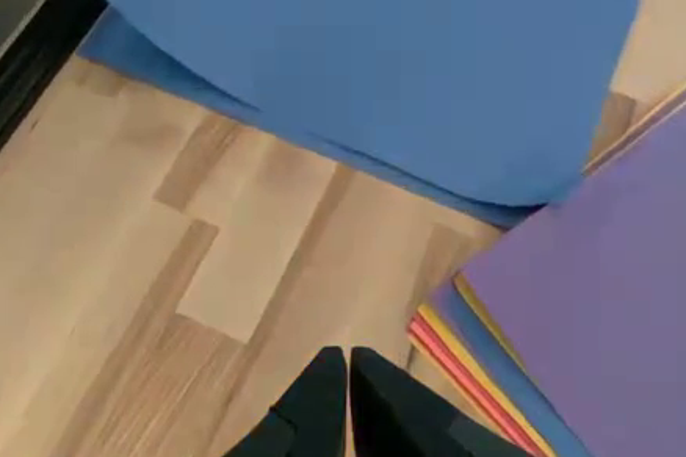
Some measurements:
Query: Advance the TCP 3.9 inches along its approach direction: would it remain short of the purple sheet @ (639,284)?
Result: yes
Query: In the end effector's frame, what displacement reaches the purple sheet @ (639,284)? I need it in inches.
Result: right by 7.0 inches, then down by 1.6 inches, then forward by 6.7 inches
